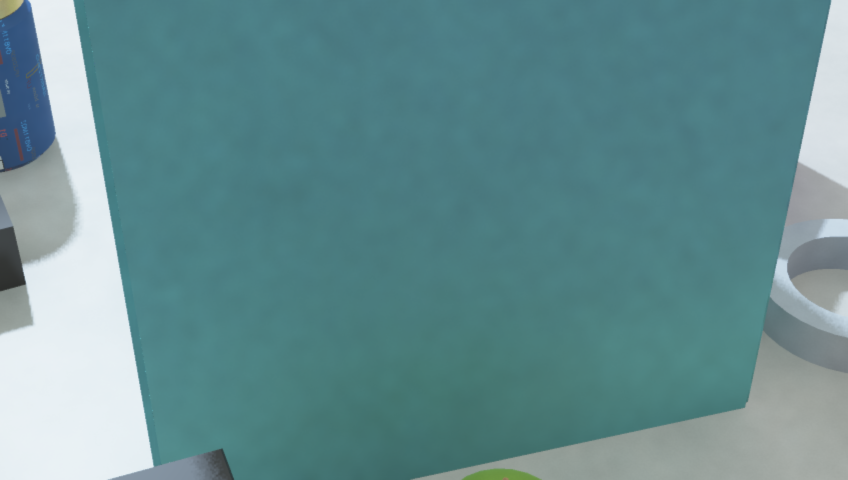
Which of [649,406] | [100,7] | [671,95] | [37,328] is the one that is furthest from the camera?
[37,328]

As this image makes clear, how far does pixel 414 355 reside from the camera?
23.10 inches

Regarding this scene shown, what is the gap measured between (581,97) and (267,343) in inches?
6.66

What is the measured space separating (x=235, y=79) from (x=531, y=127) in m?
0.125

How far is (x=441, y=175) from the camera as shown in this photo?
532 mm

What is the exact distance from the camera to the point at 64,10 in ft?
3.406

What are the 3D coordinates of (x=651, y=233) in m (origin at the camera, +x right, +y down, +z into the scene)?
(0.102, -0.003, 0.585)

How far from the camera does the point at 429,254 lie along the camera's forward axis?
0.555m

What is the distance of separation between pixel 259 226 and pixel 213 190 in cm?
2.6

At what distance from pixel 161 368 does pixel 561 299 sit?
181mm

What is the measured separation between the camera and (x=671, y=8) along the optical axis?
517 millimetres

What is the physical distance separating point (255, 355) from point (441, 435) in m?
0.111

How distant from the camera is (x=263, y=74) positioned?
482mm

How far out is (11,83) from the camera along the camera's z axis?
0.815 metres

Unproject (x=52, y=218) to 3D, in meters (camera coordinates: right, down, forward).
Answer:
(-0.231, -0.013, 0.809)

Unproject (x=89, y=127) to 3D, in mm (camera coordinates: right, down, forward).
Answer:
(-231, -78, 896)

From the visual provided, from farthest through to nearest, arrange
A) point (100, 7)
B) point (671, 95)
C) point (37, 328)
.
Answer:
point (37, 328), point (671, 95), point (100, 7)

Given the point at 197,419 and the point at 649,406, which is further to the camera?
the point at 649,406

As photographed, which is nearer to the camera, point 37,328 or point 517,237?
point 517,237

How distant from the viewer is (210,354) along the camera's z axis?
1.813ft

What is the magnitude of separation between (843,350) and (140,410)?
0.371m

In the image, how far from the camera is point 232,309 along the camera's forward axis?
0.542 metres
